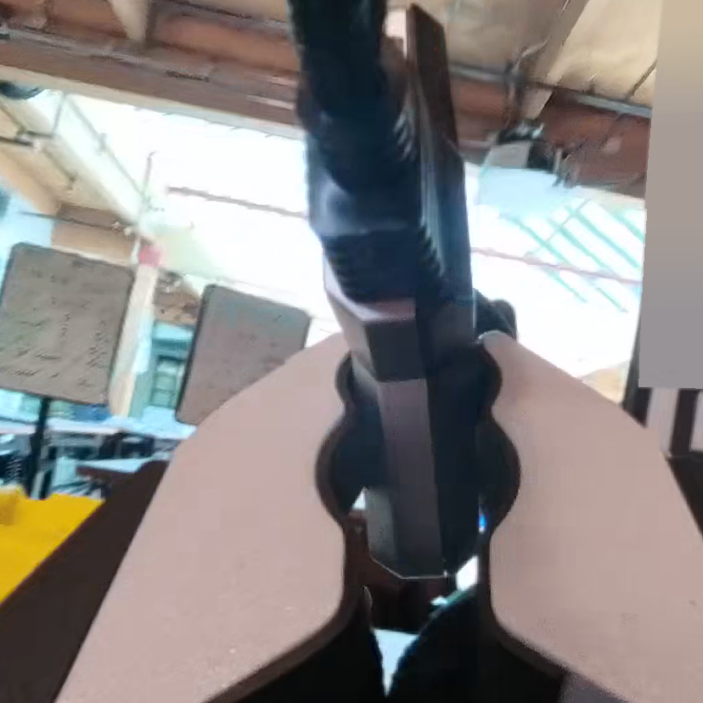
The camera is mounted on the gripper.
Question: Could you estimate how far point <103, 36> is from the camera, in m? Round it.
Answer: approximately 4.67 m

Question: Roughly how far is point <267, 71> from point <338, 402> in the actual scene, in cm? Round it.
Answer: approximately 491 cm

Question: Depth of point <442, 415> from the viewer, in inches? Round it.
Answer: approximately 4 in

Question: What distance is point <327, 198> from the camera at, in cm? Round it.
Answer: approximately 8 cm

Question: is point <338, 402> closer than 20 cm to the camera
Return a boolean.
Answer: true

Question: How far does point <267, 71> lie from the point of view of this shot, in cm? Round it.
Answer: approximately 465 cm

